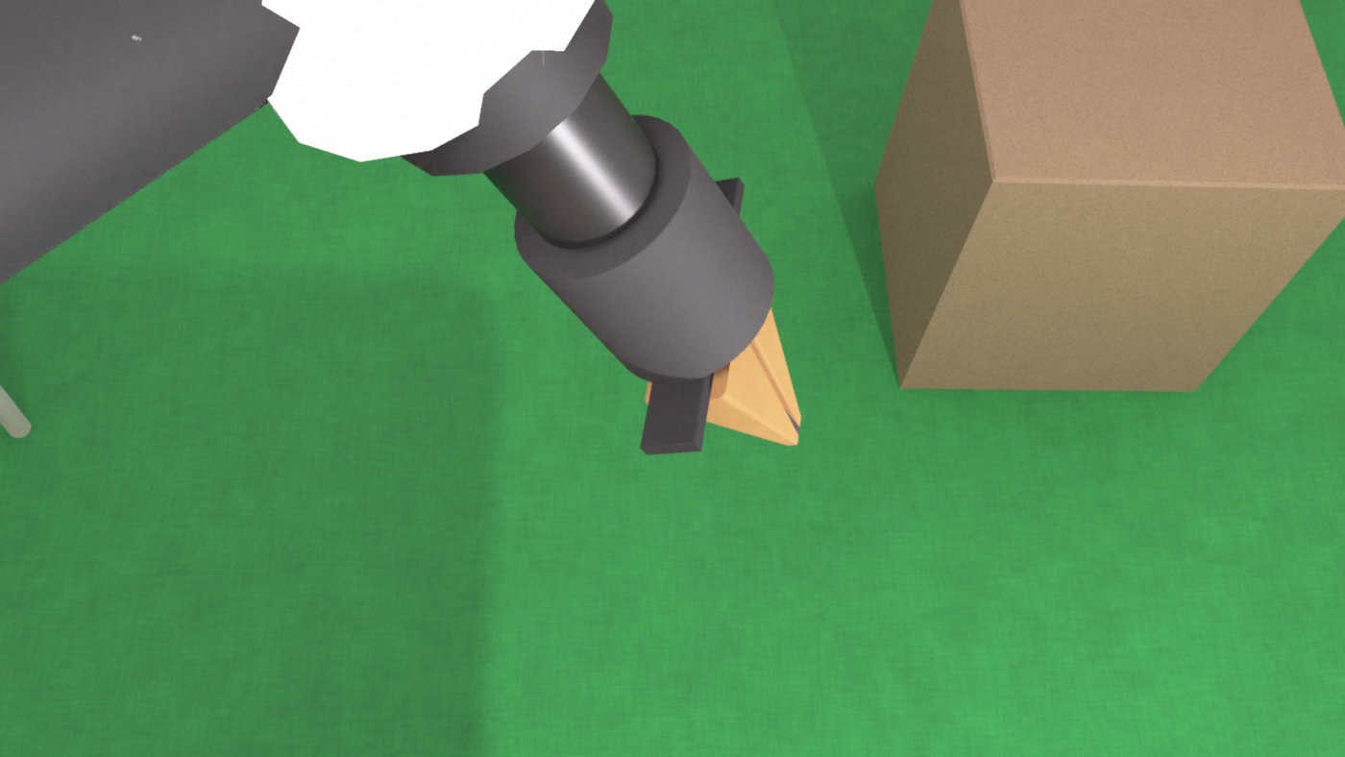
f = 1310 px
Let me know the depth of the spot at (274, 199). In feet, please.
6.4 feet.
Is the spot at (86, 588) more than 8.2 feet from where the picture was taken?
No.
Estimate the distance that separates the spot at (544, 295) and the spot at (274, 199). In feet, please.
1.4 feet.
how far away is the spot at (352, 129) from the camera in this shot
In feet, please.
0.9 feet.
